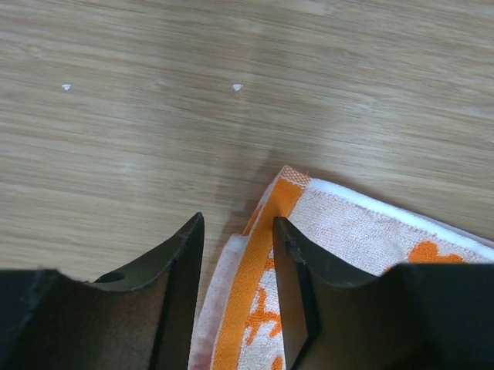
the orange-patterned towel near (x=369, y=233) L/R: right
